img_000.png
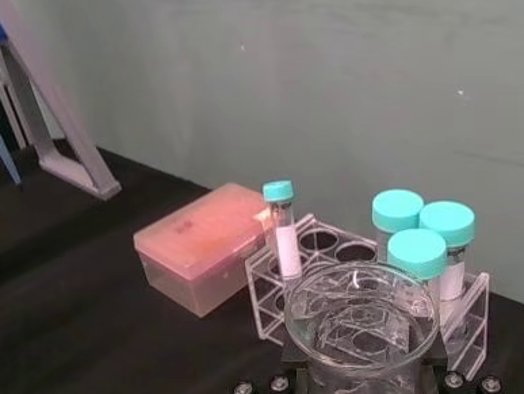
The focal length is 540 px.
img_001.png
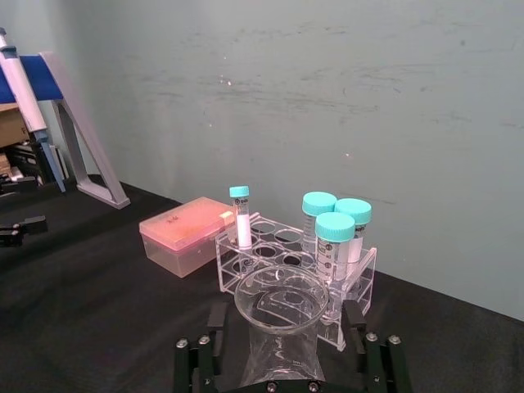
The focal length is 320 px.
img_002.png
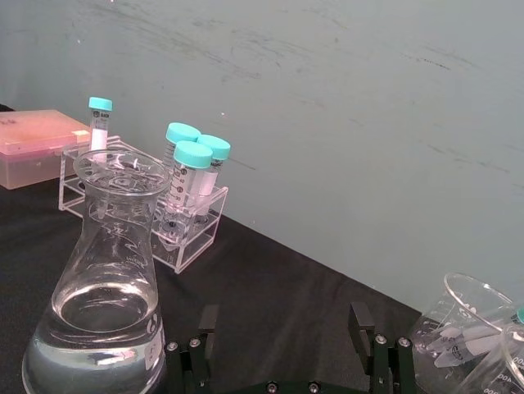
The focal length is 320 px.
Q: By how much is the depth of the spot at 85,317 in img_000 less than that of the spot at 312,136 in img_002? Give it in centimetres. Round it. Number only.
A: 16
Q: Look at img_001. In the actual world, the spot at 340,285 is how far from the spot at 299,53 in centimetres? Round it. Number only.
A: 54
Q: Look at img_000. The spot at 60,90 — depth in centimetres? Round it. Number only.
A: 63
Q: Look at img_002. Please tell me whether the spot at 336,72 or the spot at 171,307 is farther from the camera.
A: spot at 336,72
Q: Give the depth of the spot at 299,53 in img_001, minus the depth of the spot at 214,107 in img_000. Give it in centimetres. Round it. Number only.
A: -39
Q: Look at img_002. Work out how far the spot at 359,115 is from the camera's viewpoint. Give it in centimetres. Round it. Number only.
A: 61
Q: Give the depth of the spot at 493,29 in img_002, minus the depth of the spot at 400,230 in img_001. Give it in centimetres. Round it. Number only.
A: -16
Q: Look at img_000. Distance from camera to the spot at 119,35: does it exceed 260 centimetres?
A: no
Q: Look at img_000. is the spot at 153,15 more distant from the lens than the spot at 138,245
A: yes
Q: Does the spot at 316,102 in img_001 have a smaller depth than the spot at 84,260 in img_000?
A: no
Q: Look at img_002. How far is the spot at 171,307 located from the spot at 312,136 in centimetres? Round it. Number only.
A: 46
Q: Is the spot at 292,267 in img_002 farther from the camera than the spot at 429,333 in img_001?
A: yes
